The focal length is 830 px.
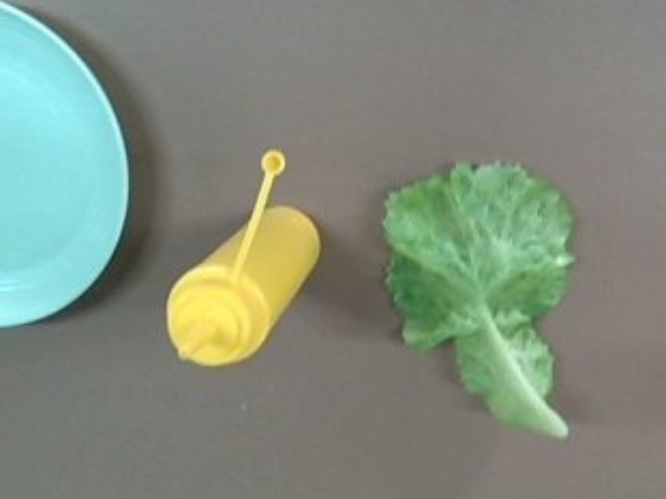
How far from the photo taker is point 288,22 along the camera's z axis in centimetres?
48.7

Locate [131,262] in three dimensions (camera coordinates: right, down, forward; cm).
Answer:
(-12.5, 0.8, 54.0)

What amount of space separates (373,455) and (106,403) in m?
0.181

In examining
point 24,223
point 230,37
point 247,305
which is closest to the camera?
point 247,305

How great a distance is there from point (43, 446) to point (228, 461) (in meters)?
0.127

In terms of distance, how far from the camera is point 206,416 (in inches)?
22.04

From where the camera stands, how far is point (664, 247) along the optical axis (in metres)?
0.484

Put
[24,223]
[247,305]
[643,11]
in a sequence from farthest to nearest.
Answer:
[24,223], [643,11], [247,305]

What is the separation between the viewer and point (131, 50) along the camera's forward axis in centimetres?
50.6

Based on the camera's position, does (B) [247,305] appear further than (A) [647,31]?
No

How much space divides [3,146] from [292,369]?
222 mm

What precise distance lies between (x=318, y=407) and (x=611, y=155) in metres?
0.246

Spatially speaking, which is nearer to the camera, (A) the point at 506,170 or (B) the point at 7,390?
(A) the point at 506,170

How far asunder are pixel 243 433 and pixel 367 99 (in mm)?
235

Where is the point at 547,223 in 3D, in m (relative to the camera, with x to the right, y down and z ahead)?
(0.128, -0.015, 0.482)

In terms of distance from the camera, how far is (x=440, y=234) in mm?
486

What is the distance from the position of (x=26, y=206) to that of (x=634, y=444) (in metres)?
0.412

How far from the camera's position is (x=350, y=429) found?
0.546 metres

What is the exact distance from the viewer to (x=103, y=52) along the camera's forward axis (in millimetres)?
509

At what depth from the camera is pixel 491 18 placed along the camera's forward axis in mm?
468

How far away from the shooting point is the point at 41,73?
0.508 m

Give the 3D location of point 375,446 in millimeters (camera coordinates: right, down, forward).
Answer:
(29, 130, 546)

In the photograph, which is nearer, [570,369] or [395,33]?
[395,33]
